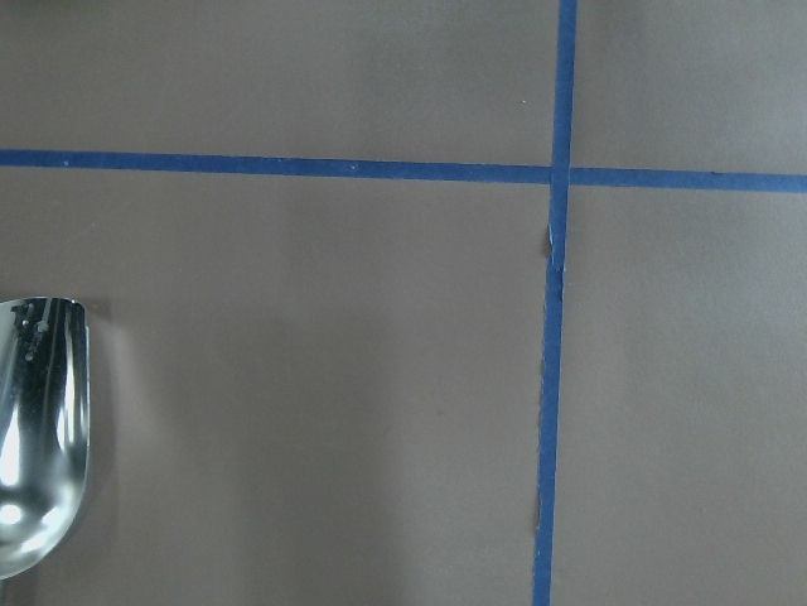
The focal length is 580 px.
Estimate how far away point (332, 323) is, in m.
0.339
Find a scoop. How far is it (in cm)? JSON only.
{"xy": [32, 429], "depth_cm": 32.7}
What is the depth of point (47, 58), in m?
0.343
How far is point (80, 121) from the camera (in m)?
0.343
